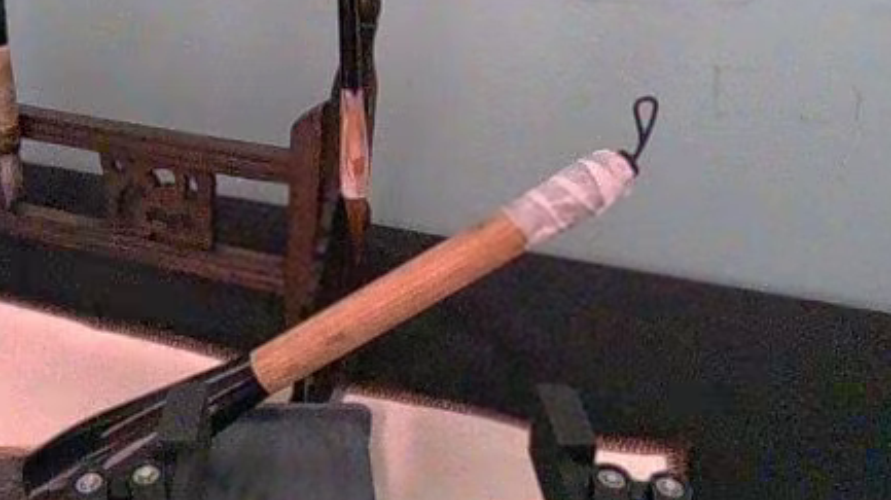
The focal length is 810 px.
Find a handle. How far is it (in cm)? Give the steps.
Pixel: (575, 194)
Edge pixels: (255, 374), (632, 163)
Size in pixels = √((632 - 255)² + (374 - 163)²) = 432 px
Physical size ≈ 11.8 cm
Distance from the camera = focal length × physical size / size in pixels = 810 × 11.8 / 432 = 22.1 cm
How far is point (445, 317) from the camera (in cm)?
38.8
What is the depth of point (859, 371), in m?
0.357
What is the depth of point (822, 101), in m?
0.388
